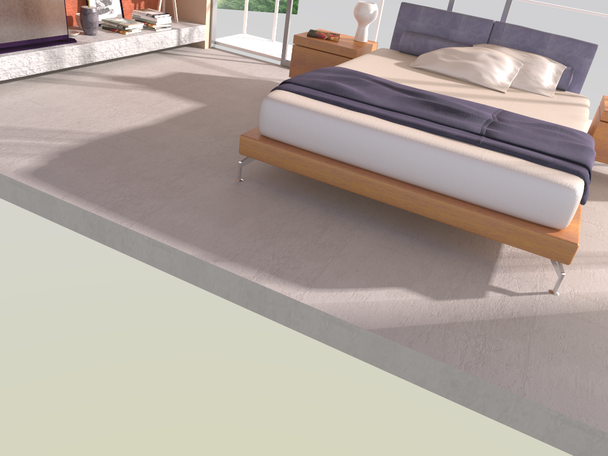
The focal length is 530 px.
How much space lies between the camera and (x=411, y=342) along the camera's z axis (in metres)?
2.26

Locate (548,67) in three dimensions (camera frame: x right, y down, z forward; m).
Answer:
(1.95, -1.27, 4.19)

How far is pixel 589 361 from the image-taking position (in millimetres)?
2305

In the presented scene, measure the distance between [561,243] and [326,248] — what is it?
118 centimetres

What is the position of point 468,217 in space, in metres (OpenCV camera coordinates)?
(0.86, -0.06, 2.77)

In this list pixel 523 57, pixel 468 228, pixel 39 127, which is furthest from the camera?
pixel 523 57

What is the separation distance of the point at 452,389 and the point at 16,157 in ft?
9.25

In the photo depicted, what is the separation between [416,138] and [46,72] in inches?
141

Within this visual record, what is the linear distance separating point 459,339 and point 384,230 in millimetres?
920

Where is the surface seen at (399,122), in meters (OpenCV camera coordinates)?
(0.54, -0.59, 2.97)

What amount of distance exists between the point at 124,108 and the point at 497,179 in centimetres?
293

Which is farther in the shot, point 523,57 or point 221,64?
point 221,64

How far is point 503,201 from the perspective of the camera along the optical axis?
269 centimetres

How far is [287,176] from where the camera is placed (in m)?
3.52

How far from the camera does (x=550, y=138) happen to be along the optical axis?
302 centimetres

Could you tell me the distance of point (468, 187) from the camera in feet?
9.00

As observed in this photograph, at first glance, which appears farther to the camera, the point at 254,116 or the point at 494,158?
the point at 254,116

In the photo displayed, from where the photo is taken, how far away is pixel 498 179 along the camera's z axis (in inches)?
105

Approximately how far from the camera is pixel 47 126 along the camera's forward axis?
3.68 m

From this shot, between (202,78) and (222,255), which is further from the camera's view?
(202,78)

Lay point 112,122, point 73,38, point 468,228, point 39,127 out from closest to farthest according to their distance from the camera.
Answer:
point 468,228 < point 39,127 < point 112,122 < point 73,38

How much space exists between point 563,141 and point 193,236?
6.97 feet

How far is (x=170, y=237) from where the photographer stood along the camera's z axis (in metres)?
2.69
